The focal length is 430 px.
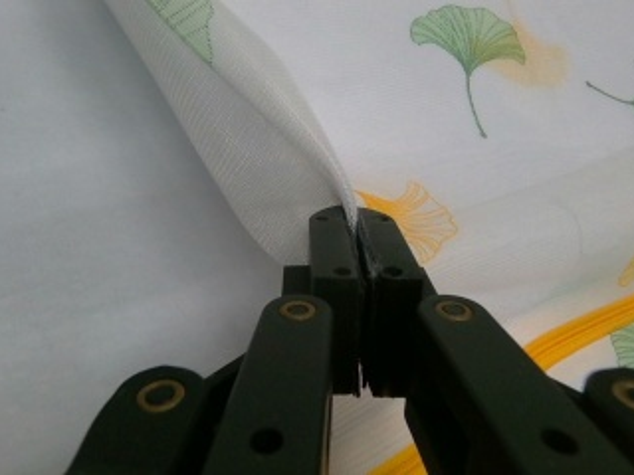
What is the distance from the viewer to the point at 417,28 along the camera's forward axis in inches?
7.42

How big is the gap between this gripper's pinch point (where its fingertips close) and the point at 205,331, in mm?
50

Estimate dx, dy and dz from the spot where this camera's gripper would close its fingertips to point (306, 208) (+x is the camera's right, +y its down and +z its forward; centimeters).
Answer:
(-1.0, -1.0, 1.4)

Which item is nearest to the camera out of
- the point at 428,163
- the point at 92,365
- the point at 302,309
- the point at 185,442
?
the point at 185,442

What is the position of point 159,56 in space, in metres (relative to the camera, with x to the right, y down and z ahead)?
(-0.043, -0.049, 0.114)

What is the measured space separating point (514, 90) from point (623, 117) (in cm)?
6.8

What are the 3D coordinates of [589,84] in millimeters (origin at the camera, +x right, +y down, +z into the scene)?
(136, -77, 218)

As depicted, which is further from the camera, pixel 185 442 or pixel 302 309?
pixel 302 309

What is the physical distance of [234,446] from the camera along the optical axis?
49mm

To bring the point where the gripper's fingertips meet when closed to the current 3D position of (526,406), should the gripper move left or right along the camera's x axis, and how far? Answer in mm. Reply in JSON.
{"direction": "right", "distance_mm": 19}

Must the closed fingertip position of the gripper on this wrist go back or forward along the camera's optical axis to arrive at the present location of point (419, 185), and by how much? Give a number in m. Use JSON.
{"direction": "forward", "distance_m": 0.063}

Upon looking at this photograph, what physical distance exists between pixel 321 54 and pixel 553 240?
4.90 inches

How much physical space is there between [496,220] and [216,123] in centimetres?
12.3

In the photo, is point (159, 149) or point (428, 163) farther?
point (428, 163)

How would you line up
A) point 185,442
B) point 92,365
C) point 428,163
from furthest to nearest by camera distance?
point 428,163, point 92,365, point 185,442

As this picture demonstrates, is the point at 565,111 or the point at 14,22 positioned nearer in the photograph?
the point at 14,22

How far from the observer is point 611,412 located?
0.057 metres

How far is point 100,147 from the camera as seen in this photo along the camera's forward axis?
0.134m

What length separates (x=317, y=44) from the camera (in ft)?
0.557

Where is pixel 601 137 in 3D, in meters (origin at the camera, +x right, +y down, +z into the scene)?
(0.139, -0.049, 0.213)

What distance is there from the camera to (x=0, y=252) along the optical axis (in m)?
0.120

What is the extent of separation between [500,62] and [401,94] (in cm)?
5.9

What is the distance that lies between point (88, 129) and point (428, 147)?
0.127 meters

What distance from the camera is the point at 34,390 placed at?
11.6 centimetres

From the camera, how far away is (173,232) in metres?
0.137

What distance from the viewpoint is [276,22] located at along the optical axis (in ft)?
0.544

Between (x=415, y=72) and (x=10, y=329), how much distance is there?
173 mm
